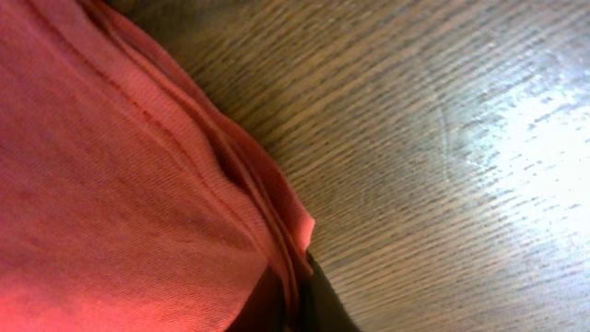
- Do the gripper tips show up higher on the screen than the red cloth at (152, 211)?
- nope
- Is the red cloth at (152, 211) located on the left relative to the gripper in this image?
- yep
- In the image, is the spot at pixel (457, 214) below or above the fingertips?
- above
